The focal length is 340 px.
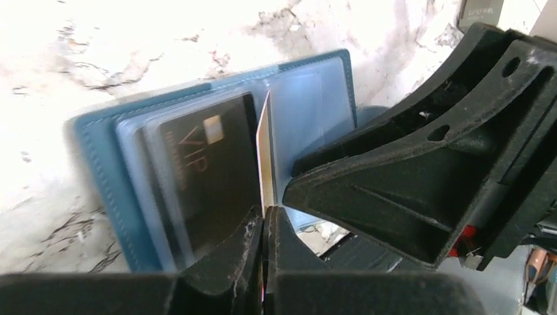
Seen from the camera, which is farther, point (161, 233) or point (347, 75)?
point (347, 75)

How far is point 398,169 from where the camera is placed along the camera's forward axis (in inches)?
5.99

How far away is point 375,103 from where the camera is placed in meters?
0.25

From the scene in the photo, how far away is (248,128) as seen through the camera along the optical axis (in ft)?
0.56

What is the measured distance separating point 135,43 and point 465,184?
14.7 cm

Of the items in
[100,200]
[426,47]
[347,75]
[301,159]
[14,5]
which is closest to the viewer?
[14,5]

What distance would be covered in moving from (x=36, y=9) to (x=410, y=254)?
0.18 m

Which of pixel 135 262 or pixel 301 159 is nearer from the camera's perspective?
pixel 135 262

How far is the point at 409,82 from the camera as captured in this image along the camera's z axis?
273mm

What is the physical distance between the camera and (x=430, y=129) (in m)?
0.14

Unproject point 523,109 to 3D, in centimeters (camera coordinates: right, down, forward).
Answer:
(8.7, -1.7, 12.0)

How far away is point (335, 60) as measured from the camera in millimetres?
207

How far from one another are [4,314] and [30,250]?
0.12 meters

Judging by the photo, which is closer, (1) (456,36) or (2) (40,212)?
(2) (40,212)

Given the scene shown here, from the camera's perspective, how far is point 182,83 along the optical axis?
0.15m

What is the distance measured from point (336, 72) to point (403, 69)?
8.4cm

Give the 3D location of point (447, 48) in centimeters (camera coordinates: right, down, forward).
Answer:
(14.9, -9.6, 30.2)

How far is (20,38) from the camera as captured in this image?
11.5cm

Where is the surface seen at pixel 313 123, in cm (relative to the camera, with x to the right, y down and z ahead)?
(2.1, -2.0, 20.4)

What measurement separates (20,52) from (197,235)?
0.10 m

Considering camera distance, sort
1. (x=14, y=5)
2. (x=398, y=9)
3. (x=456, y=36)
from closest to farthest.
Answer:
(x=14, y=5)
(x=398, y=9)
(x=456, y=36)

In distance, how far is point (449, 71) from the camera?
6.47 inches

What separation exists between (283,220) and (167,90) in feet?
0.25
